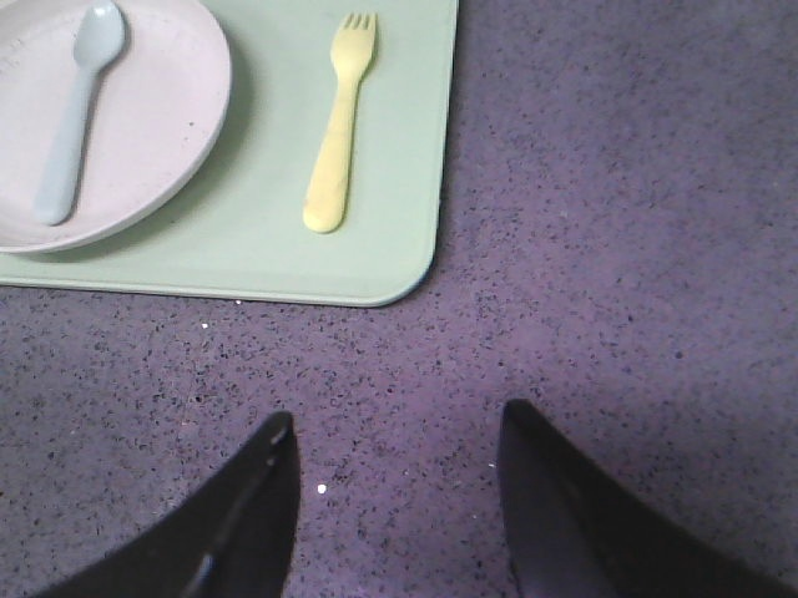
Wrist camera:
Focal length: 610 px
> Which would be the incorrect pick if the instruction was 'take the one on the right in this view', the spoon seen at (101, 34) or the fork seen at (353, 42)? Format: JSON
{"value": "the spoon"}
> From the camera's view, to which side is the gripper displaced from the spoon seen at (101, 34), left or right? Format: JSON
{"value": "right"}
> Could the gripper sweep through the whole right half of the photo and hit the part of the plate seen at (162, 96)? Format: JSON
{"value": "no"}
